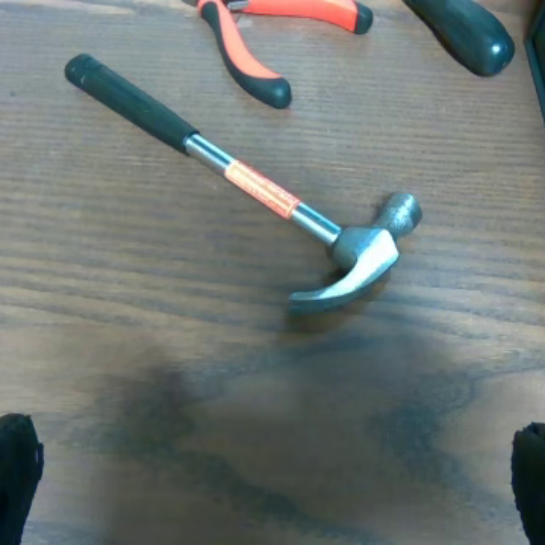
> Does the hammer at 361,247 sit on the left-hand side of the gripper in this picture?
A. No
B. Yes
A
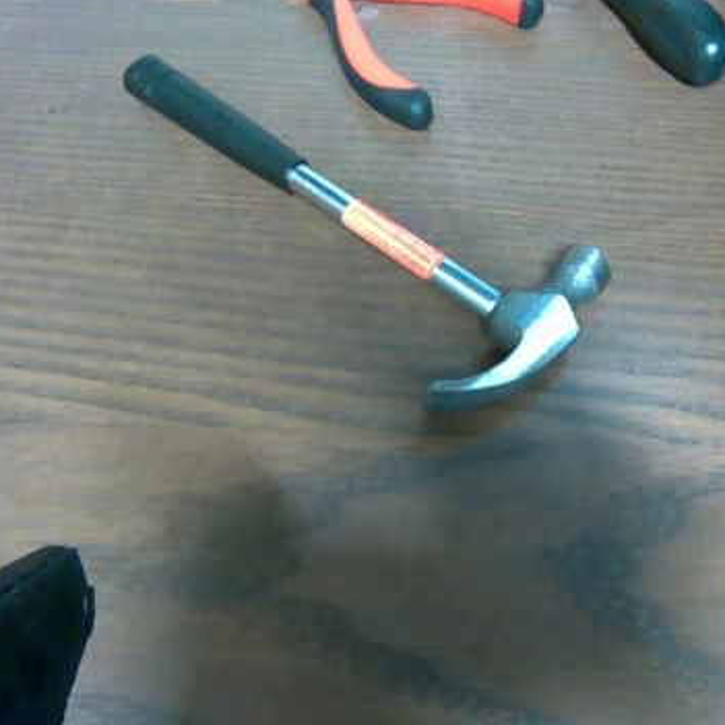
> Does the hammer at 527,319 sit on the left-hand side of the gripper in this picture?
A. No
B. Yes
A
